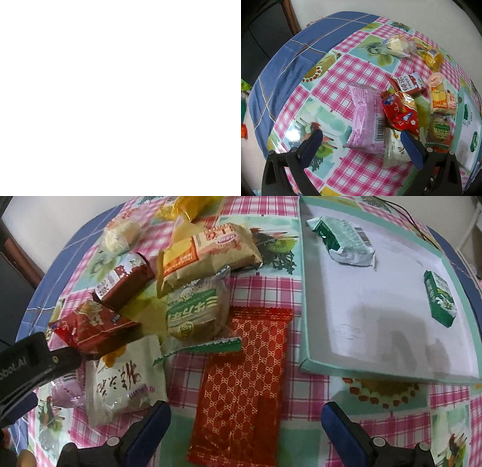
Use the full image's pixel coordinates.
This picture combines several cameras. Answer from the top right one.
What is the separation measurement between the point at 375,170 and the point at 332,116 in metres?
0.118

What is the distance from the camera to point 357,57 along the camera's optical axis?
194mm

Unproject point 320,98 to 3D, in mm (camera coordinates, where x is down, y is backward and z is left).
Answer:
(-9, -162, 76)

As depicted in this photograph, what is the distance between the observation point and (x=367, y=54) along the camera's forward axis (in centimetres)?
19.9

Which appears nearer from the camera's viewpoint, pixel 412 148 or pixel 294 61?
pixel 412 148

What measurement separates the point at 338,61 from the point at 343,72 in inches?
1.46

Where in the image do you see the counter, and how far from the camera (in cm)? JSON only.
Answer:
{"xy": [337, 78], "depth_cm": 17.5}

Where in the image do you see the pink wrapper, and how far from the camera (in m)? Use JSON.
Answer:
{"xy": [369, 118], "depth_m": 0.112}

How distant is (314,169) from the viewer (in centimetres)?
11.8

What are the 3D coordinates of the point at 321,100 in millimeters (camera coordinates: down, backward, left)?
(-7, -161, 73)

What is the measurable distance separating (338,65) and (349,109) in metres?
0.103

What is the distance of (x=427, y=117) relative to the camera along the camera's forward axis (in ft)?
0.507

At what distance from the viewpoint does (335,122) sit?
149mm

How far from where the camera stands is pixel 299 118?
148mm

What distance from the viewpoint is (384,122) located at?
120 mm

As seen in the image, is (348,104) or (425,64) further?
(425,64)

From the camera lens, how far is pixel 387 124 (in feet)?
0.438

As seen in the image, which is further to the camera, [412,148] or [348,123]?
[348,123]

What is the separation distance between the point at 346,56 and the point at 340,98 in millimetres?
106
